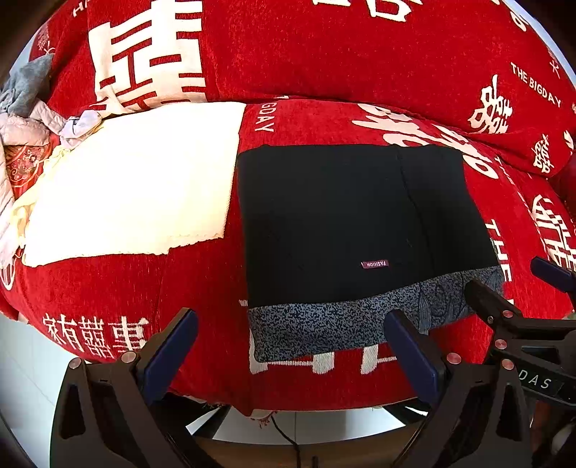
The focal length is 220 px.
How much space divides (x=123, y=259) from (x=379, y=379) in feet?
1.04

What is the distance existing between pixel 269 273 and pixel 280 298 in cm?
2.1

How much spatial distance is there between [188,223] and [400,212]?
0.725ft

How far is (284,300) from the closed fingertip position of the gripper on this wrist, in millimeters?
10

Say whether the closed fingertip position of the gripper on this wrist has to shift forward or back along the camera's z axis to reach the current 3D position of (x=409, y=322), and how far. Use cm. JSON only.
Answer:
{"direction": "back", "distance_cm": 4.2}

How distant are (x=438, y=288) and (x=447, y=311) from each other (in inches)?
0.83

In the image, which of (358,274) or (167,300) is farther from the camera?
(167,300)

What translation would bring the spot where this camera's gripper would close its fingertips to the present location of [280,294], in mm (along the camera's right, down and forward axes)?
(-4, -1, 12)

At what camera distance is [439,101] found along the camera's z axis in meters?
0.34

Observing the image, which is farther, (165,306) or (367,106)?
(367,106)

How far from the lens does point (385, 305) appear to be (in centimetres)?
14.0

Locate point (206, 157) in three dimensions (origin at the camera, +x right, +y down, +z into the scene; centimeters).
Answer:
(-11.8, -12.3, 29.3)

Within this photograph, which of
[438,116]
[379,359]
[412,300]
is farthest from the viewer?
[438,116]

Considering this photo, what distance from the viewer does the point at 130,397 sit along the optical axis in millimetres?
43

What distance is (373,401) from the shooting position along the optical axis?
0.18 m

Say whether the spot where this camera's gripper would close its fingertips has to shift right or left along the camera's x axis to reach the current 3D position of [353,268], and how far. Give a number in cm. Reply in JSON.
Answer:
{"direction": "right", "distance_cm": 4.7}

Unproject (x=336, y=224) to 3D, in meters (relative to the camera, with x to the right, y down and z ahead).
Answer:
(0.038, -0.015, 0.172)

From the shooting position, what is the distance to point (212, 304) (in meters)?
0.20

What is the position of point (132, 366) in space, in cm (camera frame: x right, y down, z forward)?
(-5.6, 4.5, 5.7)

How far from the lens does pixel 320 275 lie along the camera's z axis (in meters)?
0.15

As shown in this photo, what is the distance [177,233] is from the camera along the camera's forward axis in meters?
0.24

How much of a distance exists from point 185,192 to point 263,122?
0.19 meters

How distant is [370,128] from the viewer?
340 millimetres

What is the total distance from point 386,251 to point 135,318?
0.26 metres

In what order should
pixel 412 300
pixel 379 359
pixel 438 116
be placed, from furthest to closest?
pixel 438 116
pixel 379 359
pixel 412 300

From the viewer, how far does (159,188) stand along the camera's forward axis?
0.872 feet

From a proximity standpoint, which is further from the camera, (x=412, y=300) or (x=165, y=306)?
(x=165, y=306)
